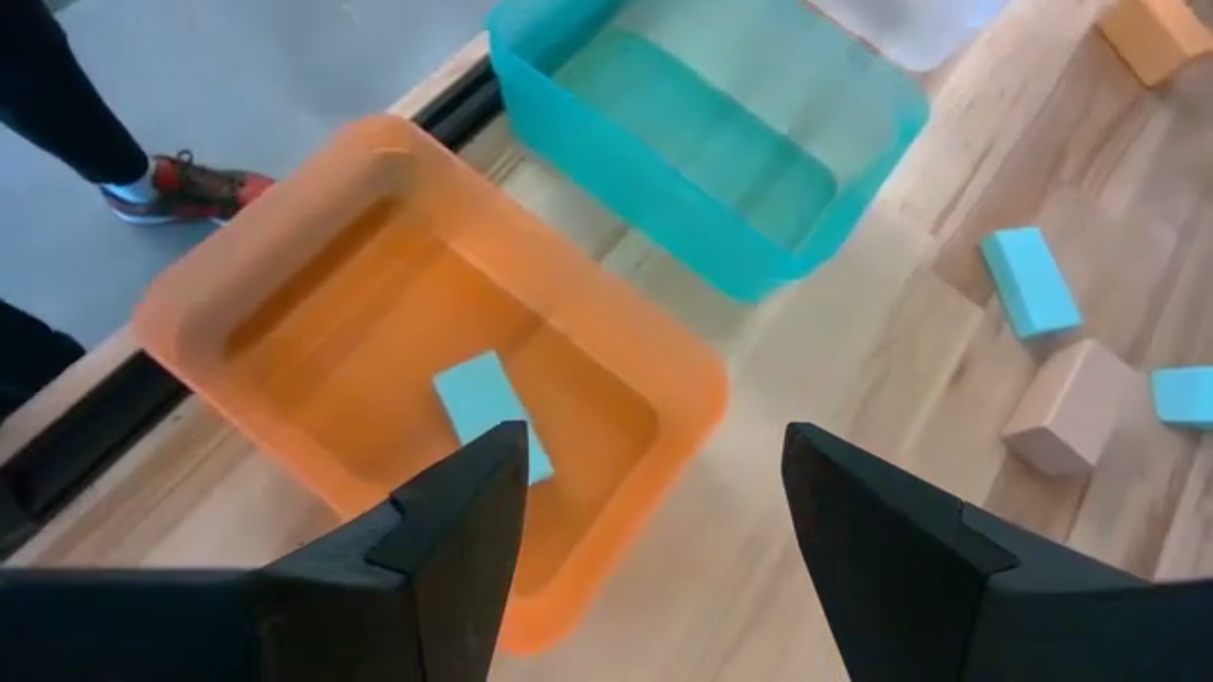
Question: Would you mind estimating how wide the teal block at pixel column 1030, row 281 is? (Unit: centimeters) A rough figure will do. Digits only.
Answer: 3

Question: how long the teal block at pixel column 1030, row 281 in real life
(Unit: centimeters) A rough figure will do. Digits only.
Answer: 6

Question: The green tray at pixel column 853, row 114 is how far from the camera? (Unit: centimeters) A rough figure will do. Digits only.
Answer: 33

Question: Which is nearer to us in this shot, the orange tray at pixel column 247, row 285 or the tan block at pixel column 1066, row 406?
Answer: orange tray

